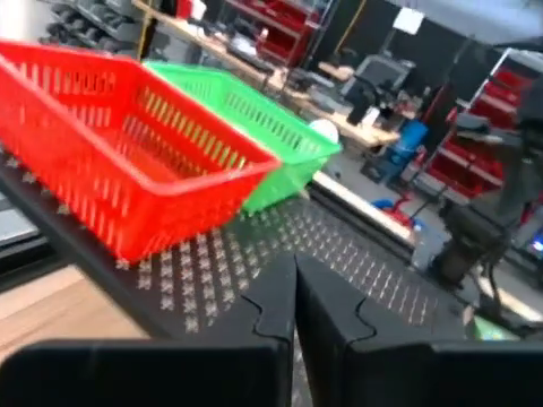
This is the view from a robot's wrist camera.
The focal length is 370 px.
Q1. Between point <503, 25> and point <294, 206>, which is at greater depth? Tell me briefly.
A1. Point <503, 25> is further away.

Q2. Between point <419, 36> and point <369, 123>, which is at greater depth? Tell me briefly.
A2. Point <419, 36> is further away.

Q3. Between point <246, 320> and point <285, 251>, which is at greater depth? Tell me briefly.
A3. Point <285, 251> is further away.

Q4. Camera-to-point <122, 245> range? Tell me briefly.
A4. About 17.5 centimeters.

